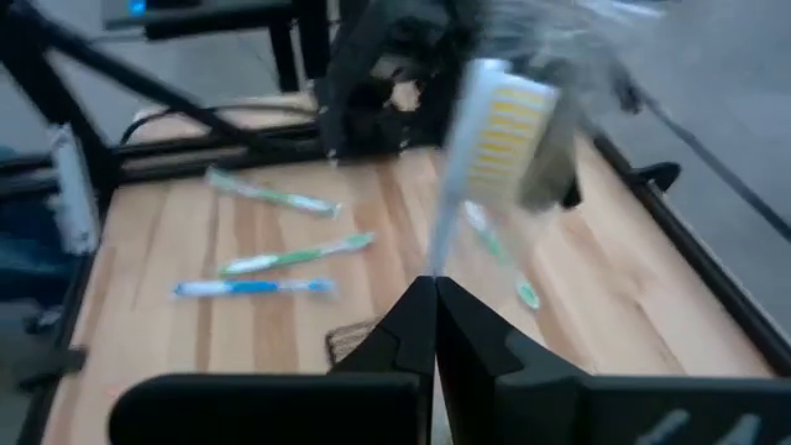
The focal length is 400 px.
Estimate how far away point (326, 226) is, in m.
0.53
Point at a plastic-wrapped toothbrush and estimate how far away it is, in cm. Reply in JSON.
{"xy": [224, 181], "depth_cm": 56.0}
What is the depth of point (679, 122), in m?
2.12
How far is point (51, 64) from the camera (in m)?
0.42
